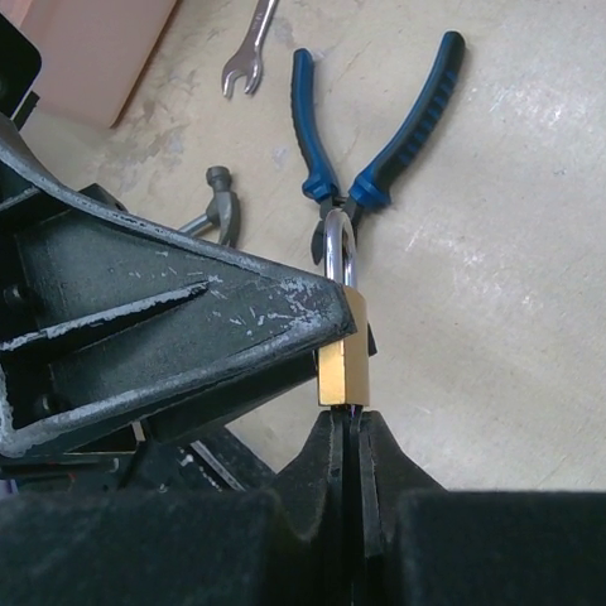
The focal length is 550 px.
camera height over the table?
0.29 m

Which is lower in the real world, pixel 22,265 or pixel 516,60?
Pixel 516,60

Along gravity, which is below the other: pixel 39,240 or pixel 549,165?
Pixel 549,165

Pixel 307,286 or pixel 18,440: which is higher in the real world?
Pixel 18,440

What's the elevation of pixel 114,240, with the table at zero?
0.20 m

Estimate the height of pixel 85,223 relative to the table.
0.20 m

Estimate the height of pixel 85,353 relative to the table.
0.20 m

